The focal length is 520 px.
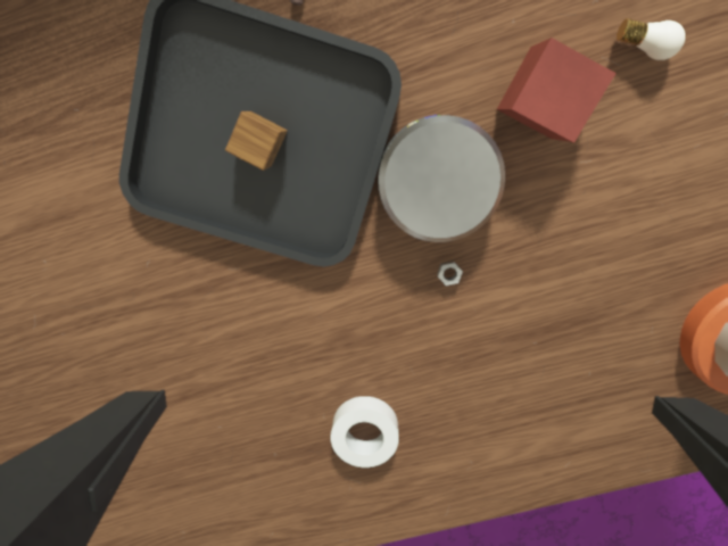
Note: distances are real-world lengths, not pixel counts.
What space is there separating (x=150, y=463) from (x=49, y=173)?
0.260 m

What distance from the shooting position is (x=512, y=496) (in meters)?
0.461

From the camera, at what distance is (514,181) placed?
1.248 ft

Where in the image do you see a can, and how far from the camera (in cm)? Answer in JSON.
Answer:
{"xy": [441, 178], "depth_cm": 34.7}

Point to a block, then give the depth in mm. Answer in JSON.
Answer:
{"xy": [256, 140], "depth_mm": 347}

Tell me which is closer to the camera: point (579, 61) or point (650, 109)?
point (579, 61)

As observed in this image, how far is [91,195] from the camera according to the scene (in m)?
0.394

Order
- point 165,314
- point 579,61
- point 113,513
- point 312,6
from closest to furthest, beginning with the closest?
point 579,61 → point 312,6 → point 165,314 → point 113,513

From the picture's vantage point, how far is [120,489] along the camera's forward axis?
1.553 feet

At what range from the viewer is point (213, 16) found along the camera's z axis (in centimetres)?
35.2

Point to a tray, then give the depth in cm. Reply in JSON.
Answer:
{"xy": [281, 87], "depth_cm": 36.4}

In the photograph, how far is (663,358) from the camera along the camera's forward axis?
0.418 meters

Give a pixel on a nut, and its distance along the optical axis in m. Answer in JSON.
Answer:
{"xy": [452, 279], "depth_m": 0.399}

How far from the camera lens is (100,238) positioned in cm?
40.4

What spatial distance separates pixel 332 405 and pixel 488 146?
0.803 ft

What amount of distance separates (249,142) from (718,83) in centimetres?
32.2

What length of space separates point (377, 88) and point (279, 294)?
0.172 m

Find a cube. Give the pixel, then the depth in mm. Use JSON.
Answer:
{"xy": [555, 90], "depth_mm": 319}

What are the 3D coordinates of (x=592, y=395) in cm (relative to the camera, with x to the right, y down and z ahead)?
(18.8, 10.1, 42.9)

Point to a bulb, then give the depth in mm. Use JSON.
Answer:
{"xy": [653, 36], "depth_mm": 332}

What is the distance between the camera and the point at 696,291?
40.0 cm

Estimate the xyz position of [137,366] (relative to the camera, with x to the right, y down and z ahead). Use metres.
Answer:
(-0.190, 0.079, 0.436)

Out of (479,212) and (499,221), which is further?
(499,221)
